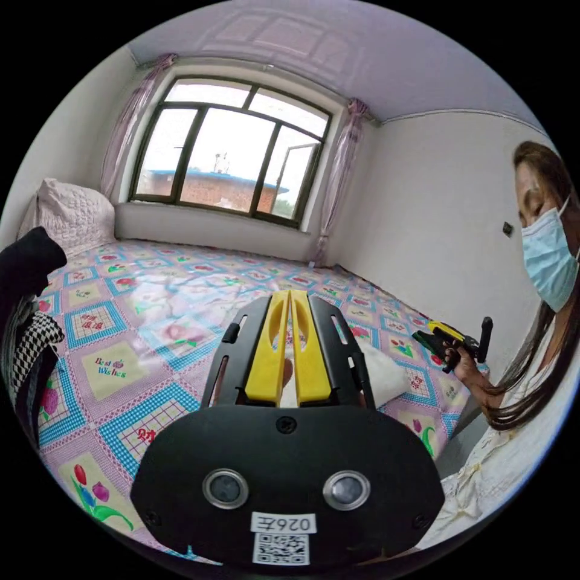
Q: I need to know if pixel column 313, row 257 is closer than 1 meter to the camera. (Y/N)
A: N
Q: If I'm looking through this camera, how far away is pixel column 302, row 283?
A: 1.49 meters
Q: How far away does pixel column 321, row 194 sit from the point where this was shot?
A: 2.01 meters
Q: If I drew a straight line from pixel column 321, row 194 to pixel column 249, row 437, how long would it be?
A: 2.43 meters
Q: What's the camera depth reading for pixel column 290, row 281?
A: 1.46 meters
